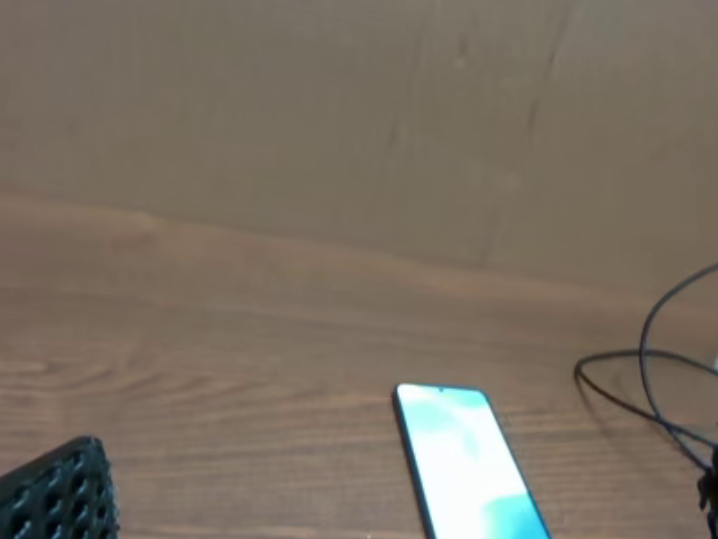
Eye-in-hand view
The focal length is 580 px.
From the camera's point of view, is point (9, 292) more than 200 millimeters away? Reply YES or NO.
YES
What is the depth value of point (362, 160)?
Point (362, 160) sits 621 millimeters from the camera.
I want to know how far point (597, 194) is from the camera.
From the lens, point (597, 194) is about 679 millimeters away.
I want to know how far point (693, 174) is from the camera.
From the lens, point (693, 174) is about 684 millimeters away.
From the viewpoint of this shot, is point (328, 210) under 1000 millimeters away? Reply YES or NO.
YES
